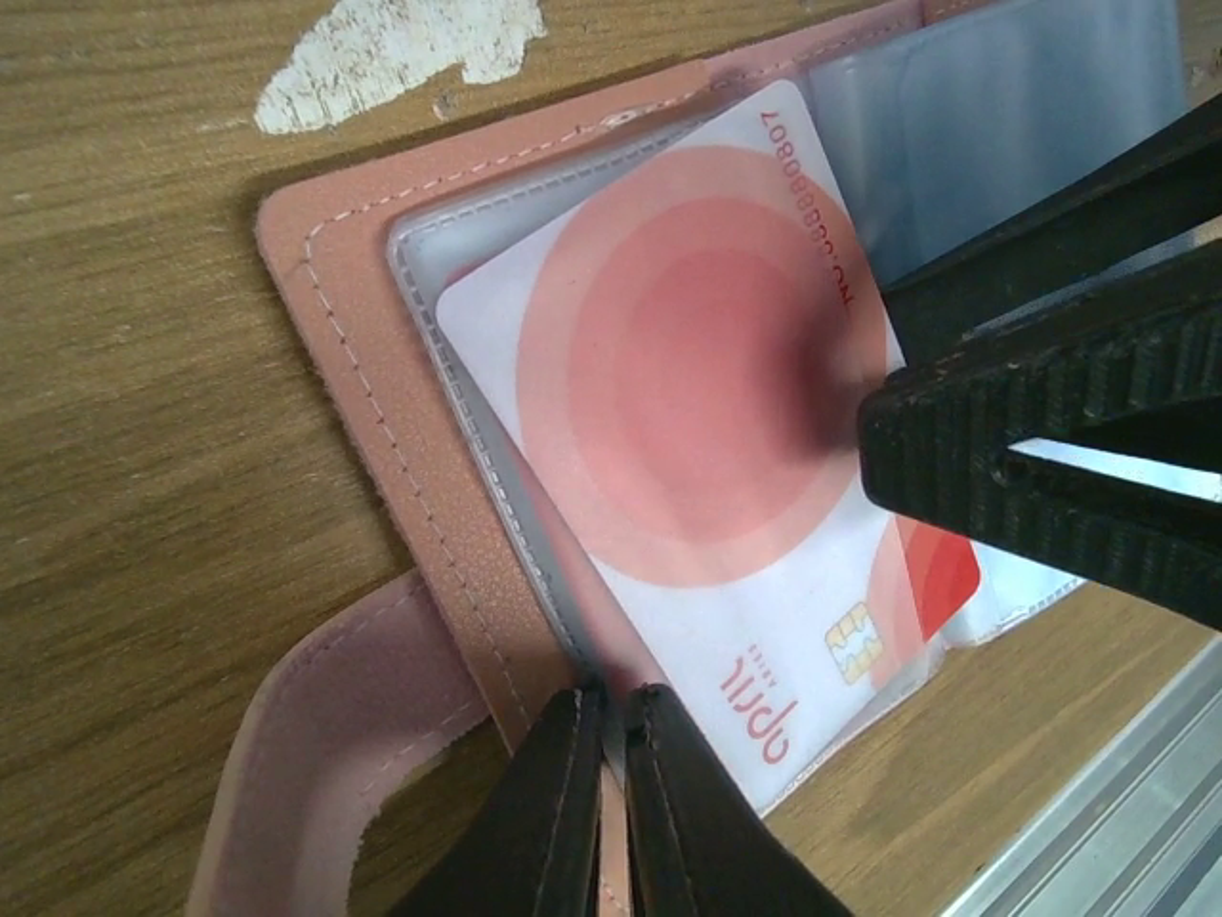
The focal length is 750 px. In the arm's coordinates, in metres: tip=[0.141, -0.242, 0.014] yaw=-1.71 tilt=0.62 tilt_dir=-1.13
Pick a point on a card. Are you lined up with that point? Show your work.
Card: at (676, 348)
Spot straight below the gripper: (614, 735)
Offset right in the image ≈ 0.008 m
Offset up in the image ≈ 0.049 m
Image right, in the arm's axes = (cos(yaw), sin(yaw)) = (cos(-1.71), sin(-1.71)) = (-0.139, -0.990)
Image up, in the arm's axes = (-sin(yaw), cos(yaw)) = (0.990, -0.139)
Move = offset right × image right + offset up × image up = 0.008 × (-0.139, -0.990) + 0.049 × (0.990, -0.139) = (0.047, -0.015) m
New position = tip + move = (0.141, -0.242) + (0.047, -0.015) = (0.188, -0.257) m
Length of the move = √(0.047² + (-0.015)²) = 0.049 m
Lined up (within 0.02 m)? 0.049 ≥ 0.02, so no
